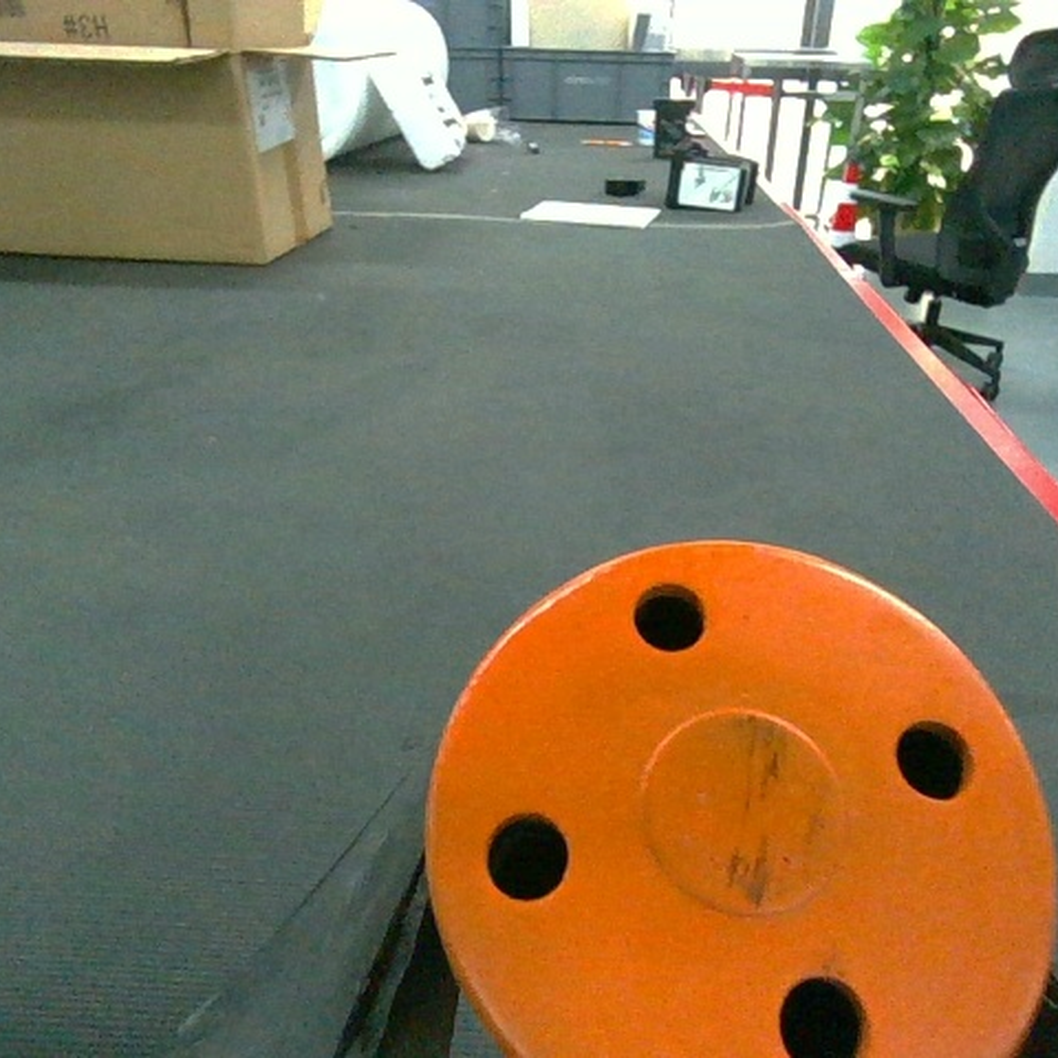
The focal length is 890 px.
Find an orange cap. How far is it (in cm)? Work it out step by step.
Location: (746, 805)
Opposite edges: (430, 800), (1041, 800)
Apparent size = 1041 - 430 = 611 px
Actual size ≈ 4.6 cm
Distance = focal length * actual size / apparent size = 890 * 4.6 / 611 = 6.7 cm
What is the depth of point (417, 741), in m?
0.408
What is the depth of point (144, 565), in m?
0.533
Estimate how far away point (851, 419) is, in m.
0.774
